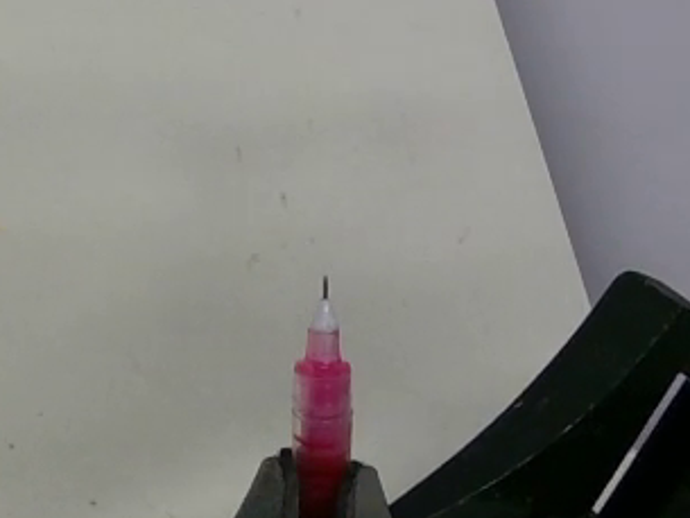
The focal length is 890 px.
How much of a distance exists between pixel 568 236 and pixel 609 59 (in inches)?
5.60

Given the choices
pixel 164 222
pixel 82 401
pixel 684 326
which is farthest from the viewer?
pixel 164 222

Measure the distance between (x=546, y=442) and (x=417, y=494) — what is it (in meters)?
0.027

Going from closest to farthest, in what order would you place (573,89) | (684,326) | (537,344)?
1. (684,326)
2. (537,344)
3. (573,89)

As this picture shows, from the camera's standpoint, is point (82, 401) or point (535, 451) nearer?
point (535, 451)

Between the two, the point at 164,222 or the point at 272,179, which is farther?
the point at 272,179

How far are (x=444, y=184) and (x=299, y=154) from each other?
124 millimetres

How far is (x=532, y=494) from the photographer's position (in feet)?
0.553

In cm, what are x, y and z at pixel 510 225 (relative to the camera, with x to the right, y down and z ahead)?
(12.2, -2.4, 66.0)

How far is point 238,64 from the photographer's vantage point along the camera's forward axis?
1.778ft

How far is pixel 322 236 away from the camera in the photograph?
0.541 metres

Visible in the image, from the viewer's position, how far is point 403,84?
63.1 cm

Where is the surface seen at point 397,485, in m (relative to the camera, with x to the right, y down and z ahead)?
(0.031, 0.135, 0.517)

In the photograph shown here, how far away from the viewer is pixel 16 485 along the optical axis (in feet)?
1.258

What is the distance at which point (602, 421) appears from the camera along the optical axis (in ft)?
0.549

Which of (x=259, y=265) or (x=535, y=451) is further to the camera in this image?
(x=259, y=265)

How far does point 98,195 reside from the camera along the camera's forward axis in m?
0.456

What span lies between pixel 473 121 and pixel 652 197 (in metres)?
0.155

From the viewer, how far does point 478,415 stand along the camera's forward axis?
0.577 m

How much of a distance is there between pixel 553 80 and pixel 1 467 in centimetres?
54.0

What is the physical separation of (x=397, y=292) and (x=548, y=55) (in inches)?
11.49

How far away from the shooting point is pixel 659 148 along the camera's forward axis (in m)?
0.685

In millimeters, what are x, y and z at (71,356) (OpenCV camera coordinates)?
(-129, 46, 419)
